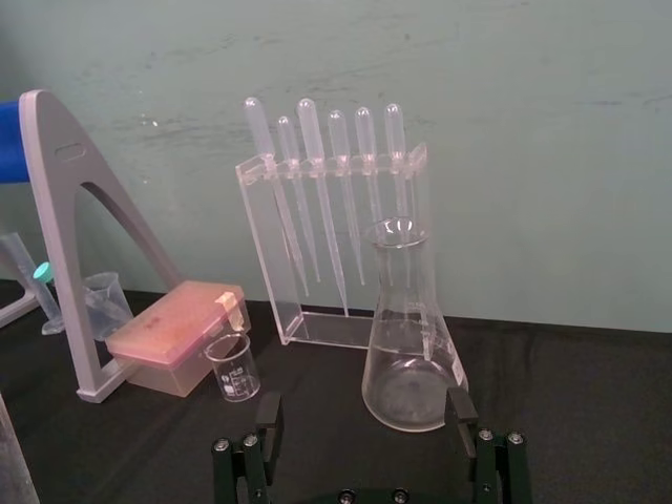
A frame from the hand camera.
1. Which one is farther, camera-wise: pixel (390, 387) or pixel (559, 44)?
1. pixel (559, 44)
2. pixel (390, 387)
1
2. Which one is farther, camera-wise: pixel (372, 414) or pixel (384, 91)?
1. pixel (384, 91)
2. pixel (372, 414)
1
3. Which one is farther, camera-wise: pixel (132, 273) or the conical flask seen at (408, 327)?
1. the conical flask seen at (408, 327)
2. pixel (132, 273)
2
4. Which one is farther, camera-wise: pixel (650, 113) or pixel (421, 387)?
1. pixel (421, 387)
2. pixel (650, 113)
2
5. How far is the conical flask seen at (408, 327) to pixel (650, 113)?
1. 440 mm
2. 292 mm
1
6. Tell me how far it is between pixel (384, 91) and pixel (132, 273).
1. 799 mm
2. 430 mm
1
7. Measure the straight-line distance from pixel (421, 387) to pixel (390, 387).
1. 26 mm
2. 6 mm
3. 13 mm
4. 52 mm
1
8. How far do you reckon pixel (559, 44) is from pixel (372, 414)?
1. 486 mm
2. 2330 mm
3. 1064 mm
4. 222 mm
1
